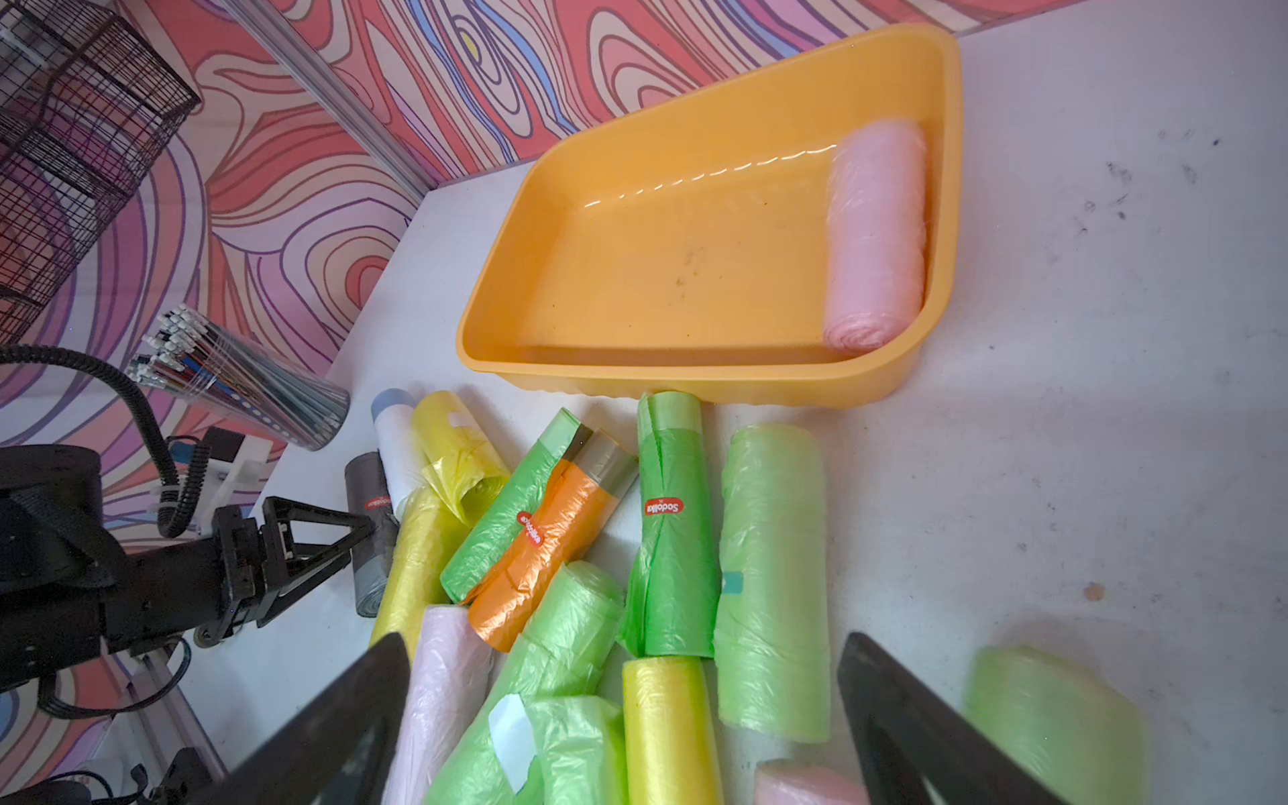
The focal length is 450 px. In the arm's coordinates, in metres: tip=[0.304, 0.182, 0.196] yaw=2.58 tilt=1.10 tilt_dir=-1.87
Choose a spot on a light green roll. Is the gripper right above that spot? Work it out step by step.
Light green roll: at (771, 618)
Spot straight below the gripper: (767, 692)
Offset right in the picture: about 0.007 m
Offset up in the picture: about 0.027 m
Picture right, in the arm's axes = (cos(yaw), sin(yaw)) = (cos(2.58), sin(2.58)) = (-0.846, 0.533)
Picture up, in the arm's axes = (-sin(yaw), cos(yaw)) = (-0.533, -0.846)
Move = offset right * picture right + offset up * picture up = 0.007 * (-0.846, 0.533) + 0.027 * (-0.533, -0.846) = (-0.020, -0.019) m
Target = tip + move = (0.304, 0.182) + (-0.020, -0.019) = (0.284, 0.163) m
Distance to move = sqrt((-0.020)^2 + (-0.019)^2) = 0.028 m
Lined up (within 0.02 m)? 0.028 >= 0.02, so no
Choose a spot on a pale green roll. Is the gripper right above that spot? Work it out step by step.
Pale green roll: at (561, 649)
Spot straight below the gripper: (767, 692)
Offset right in the picture: about -0.112 m
Offset up in the picture: about 0.020 m
Picture right, in the arm's axes = (cos(yaw), sin(yaw)) = (cos(2.58), sin(2.58)) = (-0.846, 0.533)
Picture up, in the arm's axes = (-sin(yaw), cos(yaw)) = (-0.533, -0.846)
Move = offset right * picture right + offset up * picture up = -0.112 * (-0.846, 0.533) + 0.020 * (-0.533, -0.846) = (0.084, -0.077) m
Target = tip + move = (0.304, 0.182) + (0.084, -0.077) = (0.388, 0.105) m
Distance to move = sqrt(0.084^2 + (-0.077)^2) = 0.114 m
Lined up (within 0.02 m)? 0.114 >= 0.02, so no
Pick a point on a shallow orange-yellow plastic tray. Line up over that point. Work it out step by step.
Shallow orange-yellow plastic tray: at (655, 275)
Spot straight below the gripper: (767, 692)
Offset right in the picture: about -0.056 m
Offset up in the picture: about 0.303 m
Picture right, in the arm's axes = (cos(yaw), sin(yaw)) = (cos(2.58), sin(2.58)) = (-0.846, 0.533)
Picture up, in the arm's axes = (-sin(yaw), cos(yaw)) = (-0.533, -0.846)
Move = offset right * picture right + offset up * picture up = -0.056 * (-0.846, 0.533) + 0.303 * (-0.533, -0.846) = (-0.114, -0.286) m
Target = tip + move = (0.304, 0.182) + (-0.114, -0.286) = (0.190, -0.104) m
Distance to move = sqrt((-0.114)^2 + (-0.286)^2) = 0.308 m
Lined up before the move (within 0.02 m)? 0.308 >= 0.02, so no
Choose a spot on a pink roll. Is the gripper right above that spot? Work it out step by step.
Pink roll: at (879, 166)
Spot straight below the gripper: (767, 692)
Offset right in the picture: about 0.117 m
Offset up in the picture: about 0.263 m
Picture right, in the arm's axes = (cos(yaw), sin(yaw)) = (cos(2.58), sin(2.58)) = (-0.846, 0.533)
Picture up, in the arm's axes = (-sin(yaw), cos(yaw)) = (-0.533, -0.846)
Move = offset right * picture right + offset up * picture up = 0.117 * (-0.846, 0.533) + 0.263 * (-0.533, -0.846) = (-0.239, -0.160) m
Target = tip + move = (0.304, 0.182) + (-0.239, -0.160) = (0.065, 0.022) m
Distance to move = sqrt((-0.239)^2 + (-0.160)^2) = 0.288 m
Lined up (within 0.02 m)? 0.288 >= 0.02, so no
